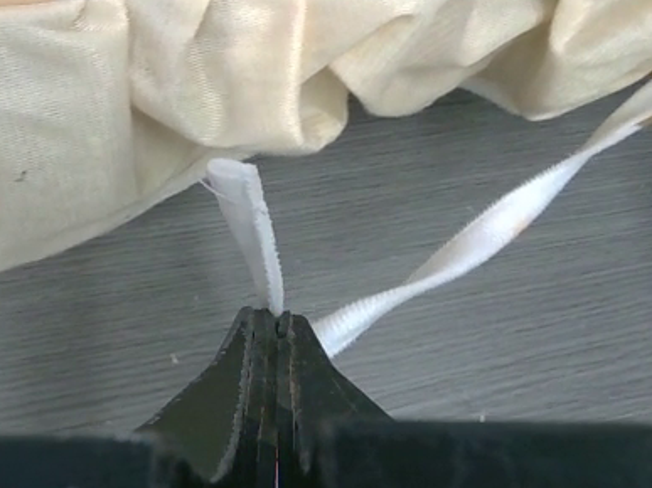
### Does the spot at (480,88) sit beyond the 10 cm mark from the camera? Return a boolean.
True

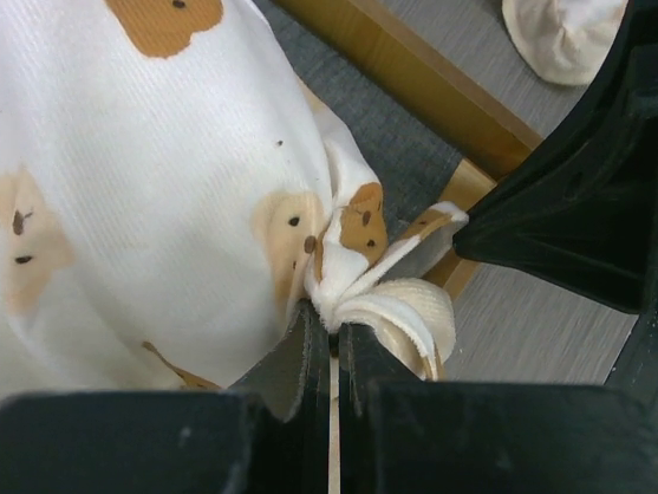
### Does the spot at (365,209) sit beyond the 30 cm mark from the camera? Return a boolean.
False

